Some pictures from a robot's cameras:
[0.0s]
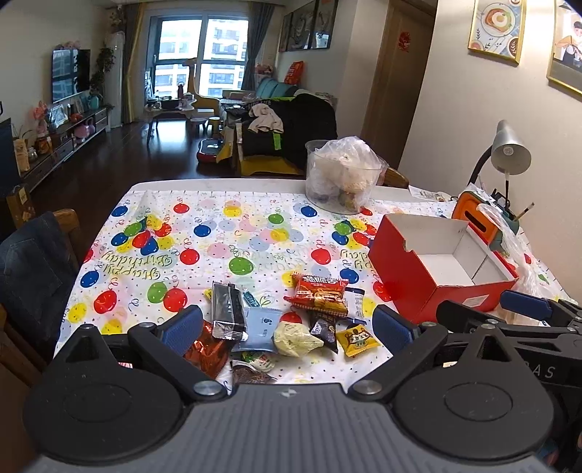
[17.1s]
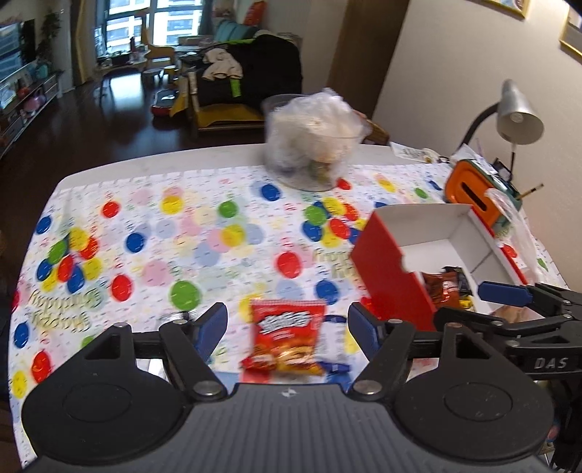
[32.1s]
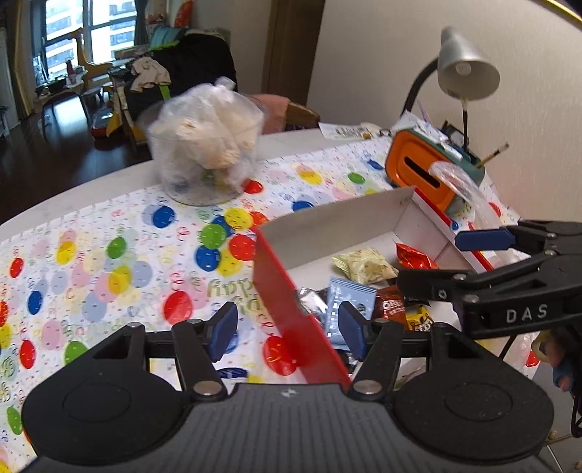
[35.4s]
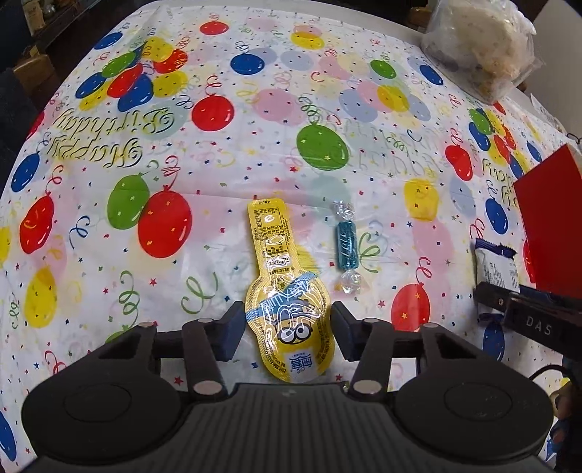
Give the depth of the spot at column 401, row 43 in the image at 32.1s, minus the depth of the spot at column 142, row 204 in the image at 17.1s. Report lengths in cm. 20.9
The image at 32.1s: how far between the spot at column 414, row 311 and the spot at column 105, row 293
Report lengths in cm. 44.7
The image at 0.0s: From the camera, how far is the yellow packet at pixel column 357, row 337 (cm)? 38.7
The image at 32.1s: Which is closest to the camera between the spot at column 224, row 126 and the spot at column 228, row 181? spot at column 224, row 126
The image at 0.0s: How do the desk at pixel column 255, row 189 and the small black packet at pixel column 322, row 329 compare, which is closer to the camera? small black packet
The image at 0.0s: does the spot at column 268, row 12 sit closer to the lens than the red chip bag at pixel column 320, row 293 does Nope.
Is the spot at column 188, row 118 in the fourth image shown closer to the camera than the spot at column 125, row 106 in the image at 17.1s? Yep.
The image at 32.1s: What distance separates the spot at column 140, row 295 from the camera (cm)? 33.7
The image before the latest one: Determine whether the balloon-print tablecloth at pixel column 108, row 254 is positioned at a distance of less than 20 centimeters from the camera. Nope.
